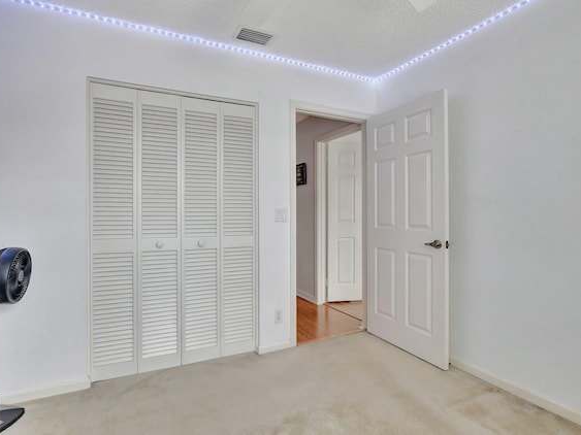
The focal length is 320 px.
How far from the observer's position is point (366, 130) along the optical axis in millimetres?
3054

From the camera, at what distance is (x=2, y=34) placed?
5.98ft

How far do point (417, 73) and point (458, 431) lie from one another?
8.44 ft

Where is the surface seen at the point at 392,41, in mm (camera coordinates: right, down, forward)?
(769, -1328, 2415)

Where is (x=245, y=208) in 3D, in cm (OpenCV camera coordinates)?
(-37, -7, 256)

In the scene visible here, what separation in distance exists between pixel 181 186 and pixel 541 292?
2.43m

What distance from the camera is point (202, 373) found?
7.29 ft

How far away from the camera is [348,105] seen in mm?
2970

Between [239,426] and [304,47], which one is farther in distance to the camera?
[304,47]

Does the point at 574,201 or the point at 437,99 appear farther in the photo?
the point at 437,99

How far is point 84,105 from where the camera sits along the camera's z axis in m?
2.01

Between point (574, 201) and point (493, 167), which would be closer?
point (574, 201)

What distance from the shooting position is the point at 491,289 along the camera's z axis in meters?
2.19

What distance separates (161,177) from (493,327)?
2.51 m

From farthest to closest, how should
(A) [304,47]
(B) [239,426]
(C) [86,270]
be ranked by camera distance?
(A) [304,47]
(C) [86,270]
(B) [239,426]

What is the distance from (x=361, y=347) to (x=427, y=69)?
2.39m

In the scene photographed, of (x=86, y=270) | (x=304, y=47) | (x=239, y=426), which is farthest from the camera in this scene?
(x=304, y=47)

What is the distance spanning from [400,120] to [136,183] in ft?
6.94

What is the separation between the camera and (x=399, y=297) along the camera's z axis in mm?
2684

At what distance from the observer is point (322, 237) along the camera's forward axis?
160 inches

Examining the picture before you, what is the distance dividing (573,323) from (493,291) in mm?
441

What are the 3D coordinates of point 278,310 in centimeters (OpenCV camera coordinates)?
(-11, 78, 266)

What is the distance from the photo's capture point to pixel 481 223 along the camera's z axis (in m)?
2.24
